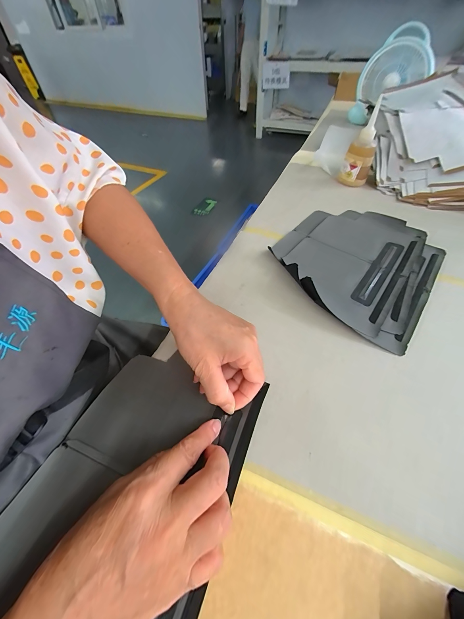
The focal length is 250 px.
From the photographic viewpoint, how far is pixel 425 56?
2.189ft

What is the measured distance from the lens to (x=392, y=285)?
37.1 cm

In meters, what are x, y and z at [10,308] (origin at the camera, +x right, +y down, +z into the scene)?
(-0.156, -0.001, 0.180)

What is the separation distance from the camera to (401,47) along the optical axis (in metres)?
0.688

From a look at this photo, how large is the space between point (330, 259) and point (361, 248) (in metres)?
0.060

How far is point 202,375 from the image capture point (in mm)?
241

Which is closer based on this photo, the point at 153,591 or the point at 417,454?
the point at 153,591

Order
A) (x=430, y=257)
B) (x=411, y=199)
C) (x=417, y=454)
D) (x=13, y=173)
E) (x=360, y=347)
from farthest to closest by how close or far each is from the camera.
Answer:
(x=411, y=199), (x=430, y=257), (x=360, y=347), (x=417, y=454), (x=13, y=173)

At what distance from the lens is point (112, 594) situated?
6.20 inches

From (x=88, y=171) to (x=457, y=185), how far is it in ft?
2.273

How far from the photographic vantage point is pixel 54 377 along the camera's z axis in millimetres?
197

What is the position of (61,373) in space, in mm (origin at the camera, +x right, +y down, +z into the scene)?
(-135, 50, 203)

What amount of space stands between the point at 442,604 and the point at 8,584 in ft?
1.010

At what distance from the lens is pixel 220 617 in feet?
0.601

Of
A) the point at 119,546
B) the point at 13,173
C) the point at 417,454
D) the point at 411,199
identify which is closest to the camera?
the point at 119,546

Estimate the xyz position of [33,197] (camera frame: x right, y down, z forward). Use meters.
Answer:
(-0.162, -0.092, 0.201)

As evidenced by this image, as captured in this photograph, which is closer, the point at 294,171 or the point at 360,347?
the point at 360,347

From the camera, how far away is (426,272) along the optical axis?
392 millimetres

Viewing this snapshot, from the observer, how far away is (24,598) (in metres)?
0.158

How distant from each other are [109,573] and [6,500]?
118 millimetres

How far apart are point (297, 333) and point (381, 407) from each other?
0.118 metres

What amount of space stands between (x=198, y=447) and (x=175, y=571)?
0.071 m

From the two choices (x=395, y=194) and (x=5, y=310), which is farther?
(x=395, y=194)
